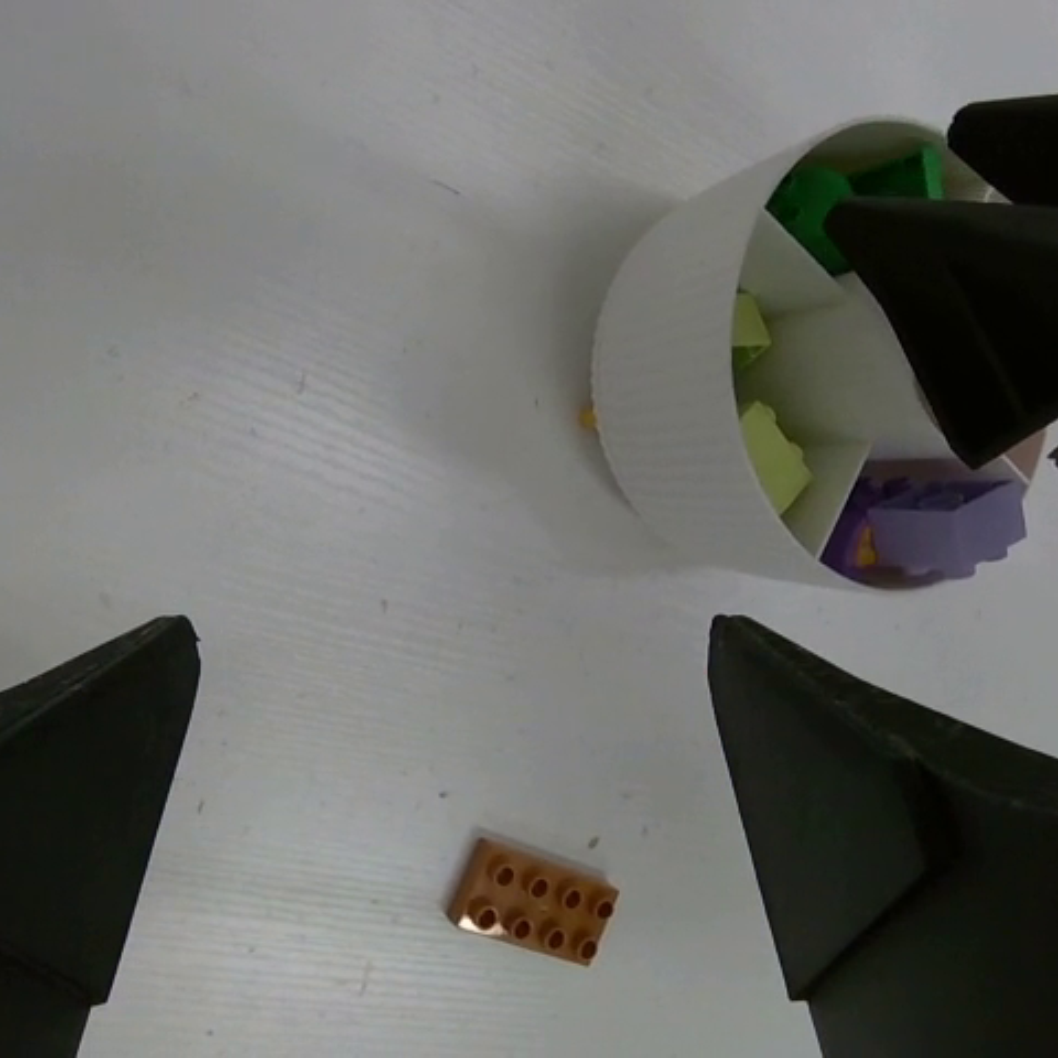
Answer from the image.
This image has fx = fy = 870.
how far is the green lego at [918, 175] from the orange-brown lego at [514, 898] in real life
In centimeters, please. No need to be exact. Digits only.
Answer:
29
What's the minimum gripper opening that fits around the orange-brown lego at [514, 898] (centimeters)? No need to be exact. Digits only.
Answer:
3
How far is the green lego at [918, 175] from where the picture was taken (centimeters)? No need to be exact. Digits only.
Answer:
28
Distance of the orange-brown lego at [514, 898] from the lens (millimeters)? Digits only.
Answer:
323
